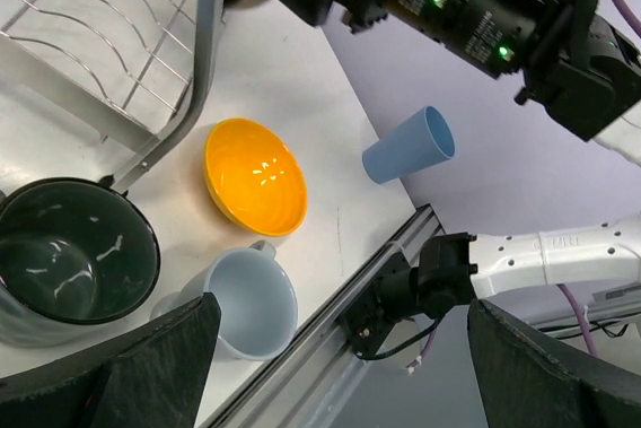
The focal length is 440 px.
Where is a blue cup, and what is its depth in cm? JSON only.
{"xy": [407, 146], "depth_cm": 64.8}
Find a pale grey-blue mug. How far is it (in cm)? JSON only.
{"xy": [243, 308], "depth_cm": 37.6}
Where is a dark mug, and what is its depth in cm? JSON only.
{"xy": [73, 263], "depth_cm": 31.7}
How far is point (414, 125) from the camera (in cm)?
63.7
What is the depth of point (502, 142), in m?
0.74
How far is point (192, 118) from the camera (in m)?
0.28
